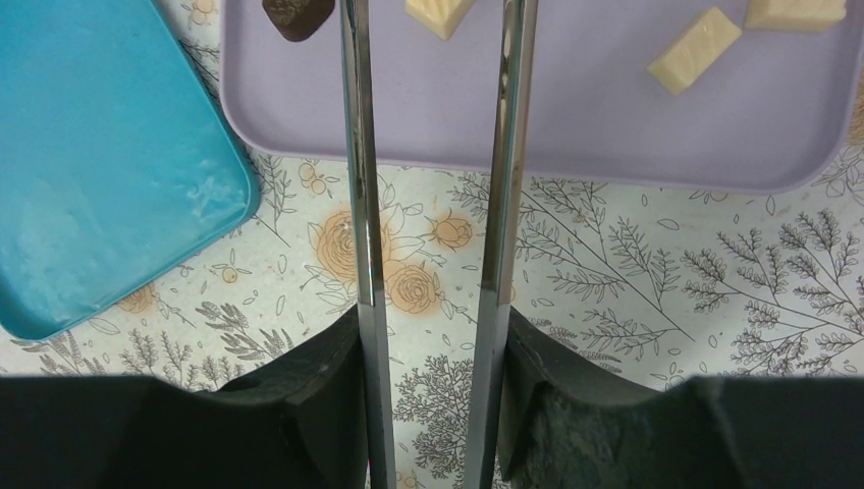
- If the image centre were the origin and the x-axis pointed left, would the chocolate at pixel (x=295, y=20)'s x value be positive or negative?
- positive
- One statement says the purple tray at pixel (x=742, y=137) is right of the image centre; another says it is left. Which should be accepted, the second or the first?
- the first
